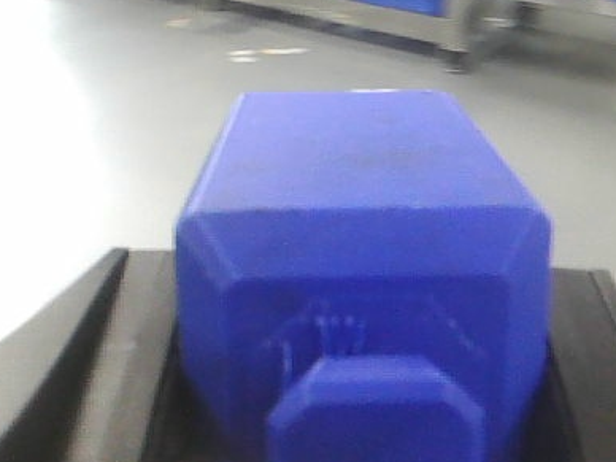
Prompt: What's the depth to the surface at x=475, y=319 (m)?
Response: 0.084

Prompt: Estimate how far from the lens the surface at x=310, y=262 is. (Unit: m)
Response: 0.085

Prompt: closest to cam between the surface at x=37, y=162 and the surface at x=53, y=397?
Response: surface at x=53, y=397

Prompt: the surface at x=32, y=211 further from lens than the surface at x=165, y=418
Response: Yes

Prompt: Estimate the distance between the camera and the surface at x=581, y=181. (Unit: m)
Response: 2.214

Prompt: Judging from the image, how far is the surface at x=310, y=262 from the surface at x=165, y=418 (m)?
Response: 0.024

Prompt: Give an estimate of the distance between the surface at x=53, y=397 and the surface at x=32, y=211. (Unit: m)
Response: 2.182

